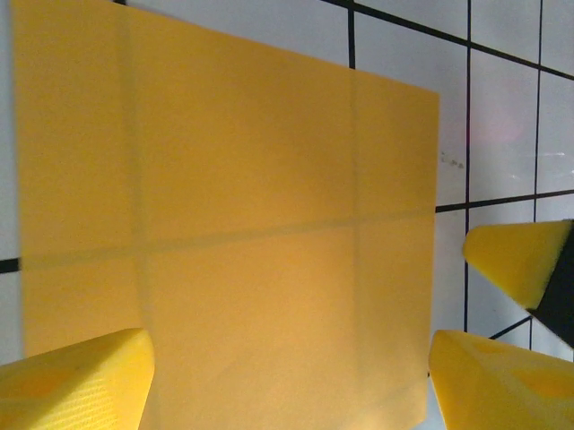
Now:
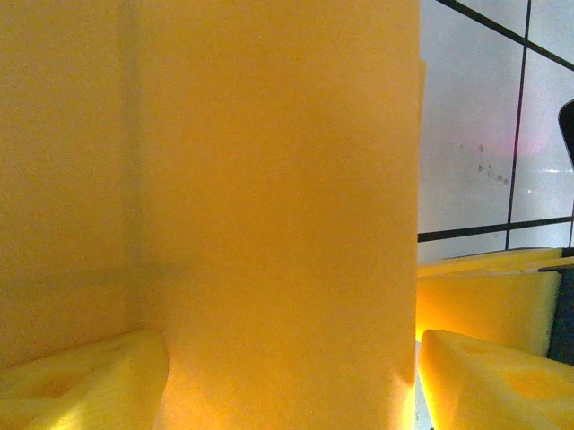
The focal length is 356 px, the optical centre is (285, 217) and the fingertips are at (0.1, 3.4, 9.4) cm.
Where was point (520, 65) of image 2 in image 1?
[465, 64]
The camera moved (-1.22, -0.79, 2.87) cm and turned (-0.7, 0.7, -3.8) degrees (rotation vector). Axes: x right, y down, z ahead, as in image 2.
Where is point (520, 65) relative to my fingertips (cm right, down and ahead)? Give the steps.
Same point in image 1: (465, 64)
Lens distortion: small
Without the rotation = (465, 64) rotated by (0.7, -0.7, 3.8) degrees = (470, 72)
Shift in x = 470 - 520 = -50 px
Pixels from centre = 470 - 285 = 185 px
Depth = (focal length × move right - pixels from centre × move ahead) / shift = (356 × (-1.22) - 185 × 2.87) / (-50) = (-434.32 - 530.95) / (-50) = -965.27 / (-50) = 19.3 cm
Right of the camera ≈ 12.9 cm
Down from the camera ≈ -8.3 cm
From the fingertips = (right, down, depth) - fingertips = (12.9, -8.3, 19.3) - (0.1, 3.4, 9.4) = (12.8, -11.7, 9.9) cm
Between the fingers? no
